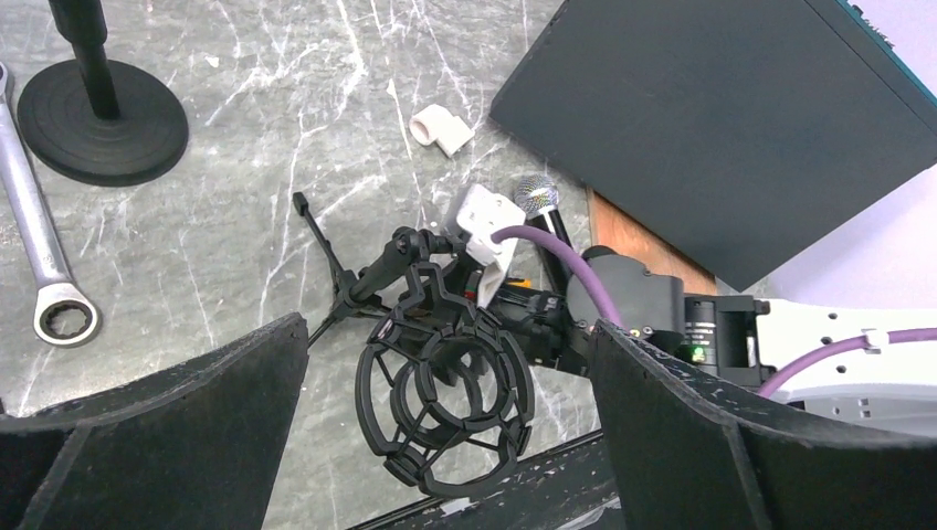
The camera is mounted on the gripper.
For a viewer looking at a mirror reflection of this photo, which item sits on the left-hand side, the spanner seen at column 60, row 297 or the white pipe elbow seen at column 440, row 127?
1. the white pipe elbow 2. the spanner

1. the white pipe elbow

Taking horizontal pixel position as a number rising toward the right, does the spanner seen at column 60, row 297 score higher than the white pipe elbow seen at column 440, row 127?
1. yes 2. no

2. no

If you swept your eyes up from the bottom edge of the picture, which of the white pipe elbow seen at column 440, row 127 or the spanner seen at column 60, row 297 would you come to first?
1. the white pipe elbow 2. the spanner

2. the spanner

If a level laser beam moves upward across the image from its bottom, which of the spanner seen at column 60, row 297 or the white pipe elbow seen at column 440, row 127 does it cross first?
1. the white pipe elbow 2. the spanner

2. the spanner

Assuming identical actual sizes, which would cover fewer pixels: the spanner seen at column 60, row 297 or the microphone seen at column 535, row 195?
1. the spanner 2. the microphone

2. the microphone

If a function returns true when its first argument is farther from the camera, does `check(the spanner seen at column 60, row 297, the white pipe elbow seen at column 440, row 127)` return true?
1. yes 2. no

2. no

